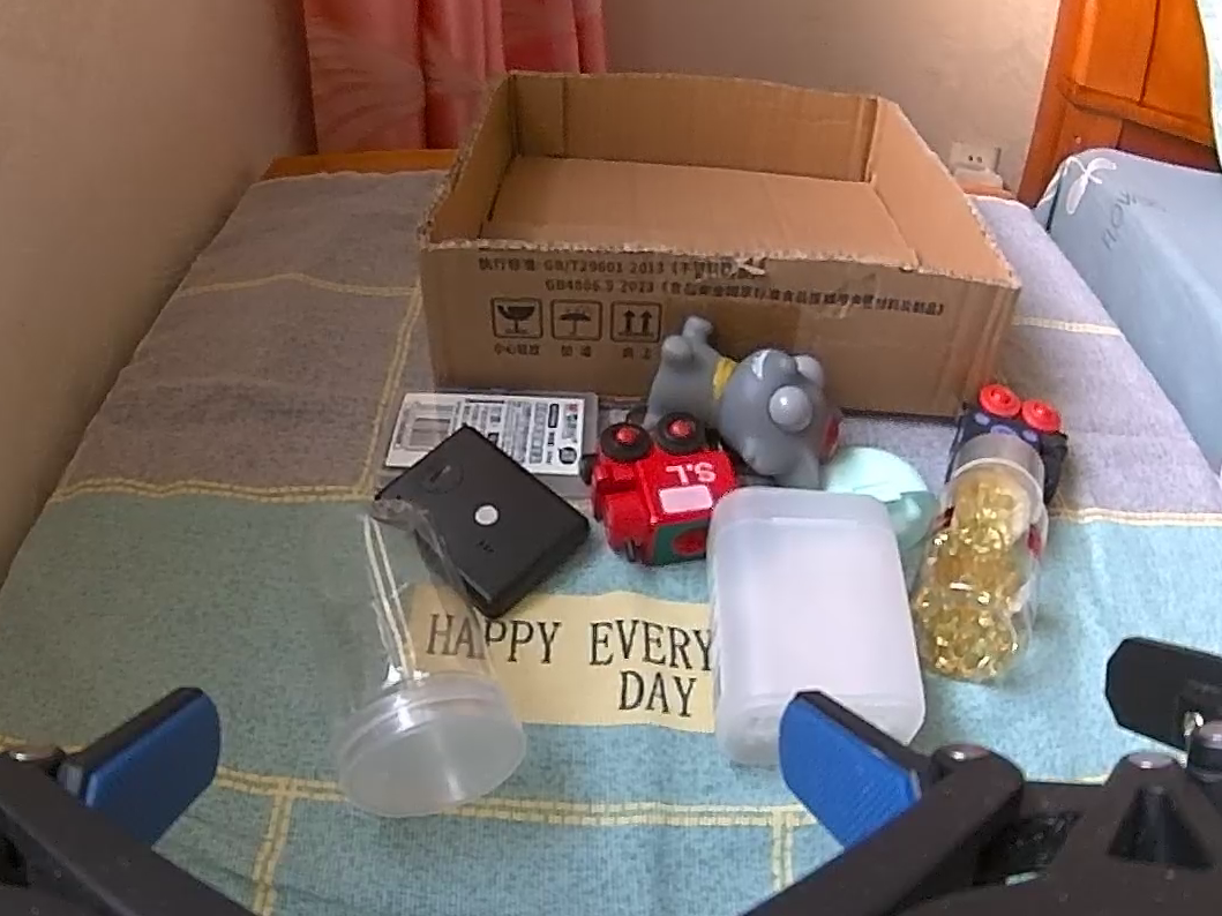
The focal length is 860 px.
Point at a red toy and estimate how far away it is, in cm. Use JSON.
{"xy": [656, 486], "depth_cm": 30.0}
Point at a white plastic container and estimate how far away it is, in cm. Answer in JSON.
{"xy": [809, 595], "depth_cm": 24.8}
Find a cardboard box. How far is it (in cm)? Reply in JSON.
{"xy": [598, 210], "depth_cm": 47.4}
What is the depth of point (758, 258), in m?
0.309
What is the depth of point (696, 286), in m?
0.323
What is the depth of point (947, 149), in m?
1.143
